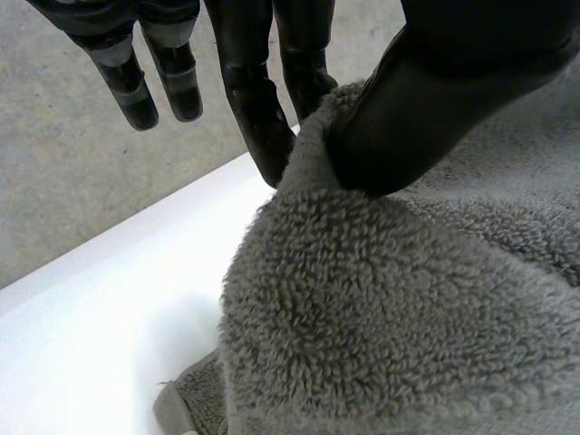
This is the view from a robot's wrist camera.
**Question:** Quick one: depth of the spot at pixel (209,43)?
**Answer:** 63.3 cm from the camera.

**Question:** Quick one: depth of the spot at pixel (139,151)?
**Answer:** 60.2 cm from the camera.

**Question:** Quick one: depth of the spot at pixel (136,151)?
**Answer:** 60.0 cm from the camera.

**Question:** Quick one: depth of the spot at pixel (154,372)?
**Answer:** 28.6 cm from the camera.

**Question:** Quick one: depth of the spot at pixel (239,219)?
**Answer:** 44.2 cm from the camera.

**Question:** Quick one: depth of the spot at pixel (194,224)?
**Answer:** 47.6 cm from the camera.

